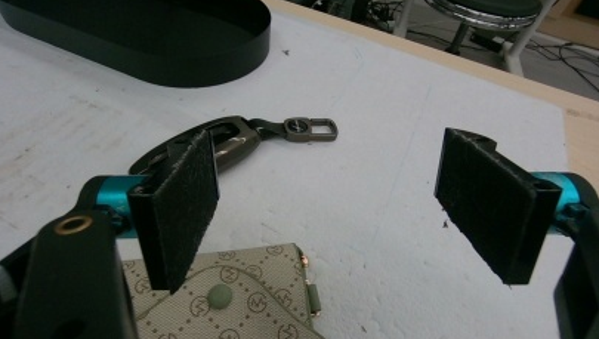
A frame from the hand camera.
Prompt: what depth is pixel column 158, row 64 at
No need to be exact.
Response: about 26 centimeters

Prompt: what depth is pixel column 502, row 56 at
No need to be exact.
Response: about 165 centimeters

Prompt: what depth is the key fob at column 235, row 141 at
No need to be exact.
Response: about 22 centimeters

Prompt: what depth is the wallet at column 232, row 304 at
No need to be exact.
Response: about 14 centimeters

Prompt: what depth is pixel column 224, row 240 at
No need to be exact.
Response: about 19 centimeters

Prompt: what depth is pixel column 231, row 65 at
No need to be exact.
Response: about 28 centimeters

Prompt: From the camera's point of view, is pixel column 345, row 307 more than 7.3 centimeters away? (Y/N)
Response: Y

